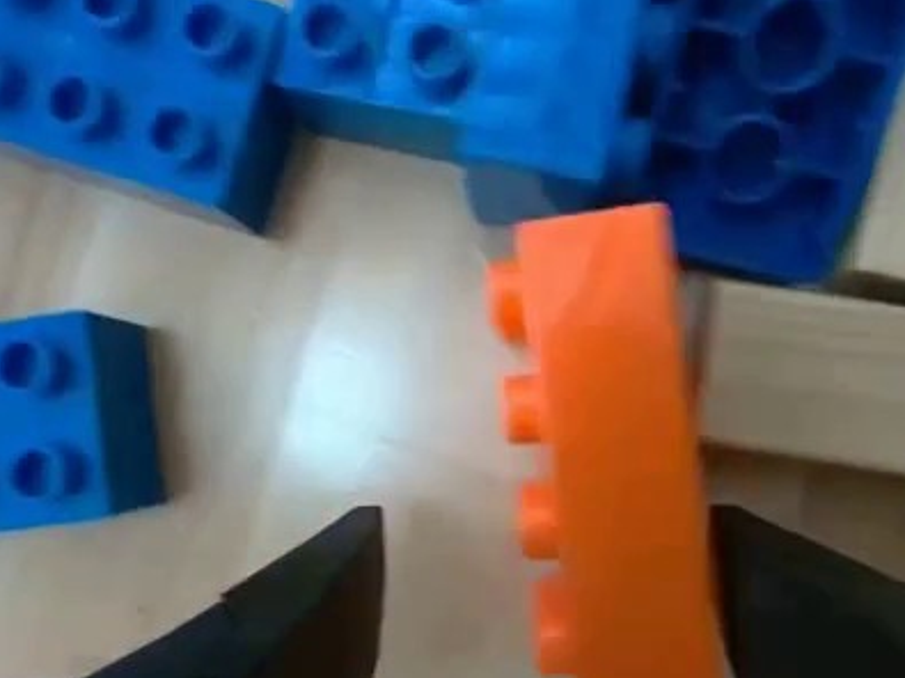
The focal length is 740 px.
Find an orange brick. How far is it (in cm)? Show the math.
Location: (617, 454)
Edge pixels: (542, 475), (700, 451)
Size in the image = sqrt((700 - 542)**2 + (475 - 451)**2) = 160 px
Physical size ~ 1.9 cm
Distance = focal length * physical size / size in the image = 740 * 1.9 / 160 = 8.8 cm
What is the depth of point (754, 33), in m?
0.102
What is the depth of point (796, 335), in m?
0.107
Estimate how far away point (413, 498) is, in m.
0.126
